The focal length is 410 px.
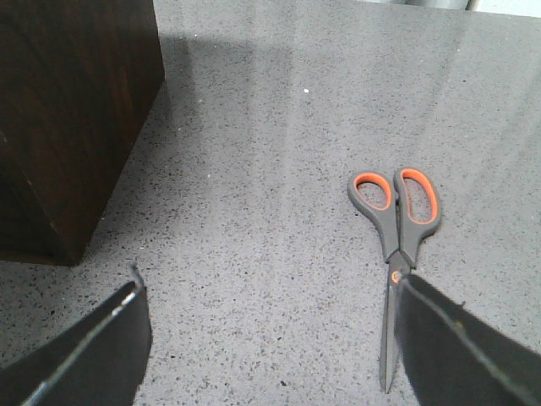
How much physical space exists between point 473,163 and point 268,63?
25.8 cm

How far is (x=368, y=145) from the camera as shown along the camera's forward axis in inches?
16.21

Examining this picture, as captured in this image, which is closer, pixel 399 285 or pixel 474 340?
pixel 474 340

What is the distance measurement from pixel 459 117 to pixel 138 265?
35.8cm

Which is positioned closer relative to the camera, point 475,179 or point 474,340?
point 474,340

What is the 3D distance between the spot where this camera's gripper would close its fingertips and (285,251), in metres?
0.208

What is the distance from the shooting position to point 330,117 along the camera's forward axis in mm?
439

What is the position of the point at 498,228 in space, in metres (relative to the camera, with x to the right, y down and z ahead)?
(0.188, 0.029, 0.349)

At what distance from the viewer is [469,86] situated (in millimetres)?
488

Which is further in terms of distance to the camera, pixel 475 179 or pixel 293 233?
pixel 475 179

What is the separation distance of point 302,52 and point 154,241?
0.323m

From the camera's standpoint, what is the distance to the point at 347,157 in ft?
1.310

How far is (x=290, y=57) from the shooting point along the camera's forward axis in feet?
1.695

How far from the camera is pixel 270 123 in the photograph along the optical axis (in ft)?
1.405

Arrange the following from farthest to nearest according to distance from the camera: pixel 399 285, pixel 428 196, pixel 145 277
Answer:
pixel 428 196 → pixel 145 277 → pixel 399 285

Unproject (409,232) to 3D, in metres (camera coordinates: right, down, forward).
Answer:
(0.108, 0.030, 0.330)

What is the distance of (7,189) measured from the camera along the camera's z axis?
0.790ft

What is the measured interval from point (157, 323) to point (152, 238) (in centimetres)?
7.1

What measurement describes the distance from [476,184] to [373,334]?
186 mm

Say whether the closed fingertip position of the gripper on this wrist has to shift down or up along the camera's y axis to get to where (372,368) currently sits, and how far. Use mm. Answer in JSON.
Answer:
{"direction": "down", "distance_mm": 80}

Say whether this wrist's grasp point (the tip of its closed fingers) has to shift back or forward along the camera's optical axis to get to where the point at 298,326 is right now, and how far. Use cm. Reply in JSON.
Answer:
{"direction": "forward", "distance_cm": 16.7}

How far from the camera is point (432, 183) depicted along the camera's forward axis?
1.211 ft

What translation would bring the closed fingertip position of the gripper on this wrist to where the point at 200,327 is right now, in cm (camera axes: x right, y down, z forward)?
(-5.0, 5.8, 16.3)

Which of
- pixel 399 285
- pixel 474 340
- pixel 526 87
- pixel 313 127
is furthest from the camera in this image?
pixel 526 87

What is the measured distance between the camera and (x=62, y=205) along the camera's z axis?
0.903 feet

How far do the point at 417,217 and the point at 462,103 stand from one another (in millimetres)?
188

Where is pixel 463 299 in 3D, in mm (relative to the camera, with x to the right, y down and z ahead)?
(138, 76, 304)
